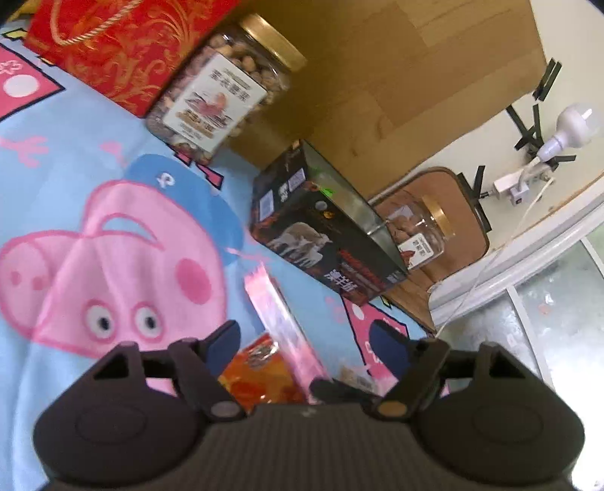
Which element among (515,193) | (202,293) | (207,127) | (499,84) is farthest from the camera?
(515,193)

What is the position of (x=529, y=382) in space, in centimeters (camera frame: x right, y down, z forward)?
(6.1, 3.4, 5.4)

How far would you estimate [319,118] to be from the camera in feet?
1.249

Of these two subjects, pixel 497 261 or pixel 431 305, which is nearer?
pixel 497 261

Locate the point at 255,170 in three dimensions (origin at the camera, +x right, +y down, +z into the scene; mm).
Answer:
(-71, -120, 362)

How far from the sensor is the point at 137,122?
0.213 m

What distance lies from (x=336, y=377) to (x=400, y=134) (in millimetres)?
372

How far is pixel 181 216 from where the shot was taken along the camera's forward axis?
20.8 centimetres

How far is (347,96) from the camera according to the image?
35.6 centimetres

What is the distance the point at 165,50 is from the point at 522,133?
596 millimetres

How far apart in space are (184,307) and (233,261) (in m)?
0.072

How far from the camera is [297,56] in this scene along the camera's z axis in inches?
8.43

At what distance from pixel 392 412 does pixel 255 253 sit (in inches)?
8.74

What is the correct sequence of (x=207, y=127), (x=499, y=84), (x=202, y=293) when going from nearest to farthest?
(x=202, y=293)
(x=207, y=127)
(x=499, y=84)

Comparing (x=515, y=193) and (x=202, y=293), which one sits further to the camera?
(x=515, y=193)

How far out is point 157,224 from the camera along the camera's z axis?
0.184 metres

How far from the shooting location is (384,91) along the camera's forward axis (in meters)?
0.350

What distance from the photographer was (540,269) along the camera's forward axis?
56.1cm

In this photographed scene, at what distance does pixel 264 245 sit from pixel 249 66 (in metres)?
0.176

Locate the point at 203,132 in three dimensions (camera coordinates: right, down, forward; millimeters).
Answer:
(-101, -123, 237)

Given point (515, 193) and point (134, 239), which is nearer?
point (134, 239)

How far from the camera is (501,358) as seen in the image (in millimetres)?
72

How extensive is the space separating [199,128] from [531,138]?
590 millimetres
